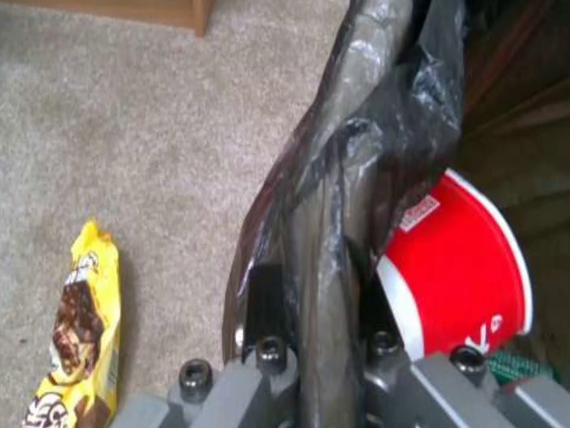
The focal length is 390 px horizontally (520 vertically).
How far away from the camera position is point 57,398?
29.1 cm

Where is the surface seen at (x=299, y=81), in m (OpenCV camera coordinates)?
(0.020, -0.145, 0.582)

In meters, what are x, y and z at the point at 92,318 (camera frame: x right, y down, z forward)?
(-0.174, 0.071, 0.341)

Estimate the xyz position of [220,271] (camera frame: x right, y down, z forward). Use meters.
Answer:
(-0.071, 0.048, 0.423)

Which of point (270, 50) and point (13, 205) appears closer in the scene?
point (13, 205)

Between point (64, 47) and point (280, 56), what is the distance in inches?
12.57

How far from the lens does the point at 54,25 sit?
0.591m

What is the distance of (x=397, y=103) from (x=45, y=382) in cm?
31.0

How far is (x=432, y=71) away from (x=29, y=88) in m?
0.572

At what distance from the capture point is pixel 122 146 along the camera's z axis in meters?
0.492

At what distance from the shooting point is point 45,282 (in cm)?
39.4

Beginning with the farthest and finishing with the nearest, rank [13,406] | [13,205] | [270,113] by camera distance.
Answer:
[270,113] > [13,205] > [13,406]

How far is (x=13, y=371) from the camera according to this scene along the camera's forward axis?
34.9 centimetres

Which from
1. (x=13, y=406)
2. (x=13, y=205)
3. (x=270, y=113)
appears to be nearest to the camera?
(x=13, y=406)

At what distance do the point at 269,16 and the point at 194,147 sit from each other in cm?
25.2

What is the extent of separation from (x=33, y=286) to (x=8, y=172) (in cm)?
13.3

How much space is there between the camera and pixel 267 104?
1.817 feet

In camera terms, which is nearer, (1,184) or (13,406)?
(13,406)

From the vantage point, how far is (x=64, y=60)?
0.555 meters

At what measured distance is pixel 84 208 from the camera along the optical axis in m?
0.442

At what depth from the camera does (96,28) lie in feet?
1.959

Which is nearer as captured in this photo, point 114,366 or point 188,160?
point 114,366

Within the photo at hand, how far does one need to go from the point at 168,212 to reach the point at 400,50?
1.227ft
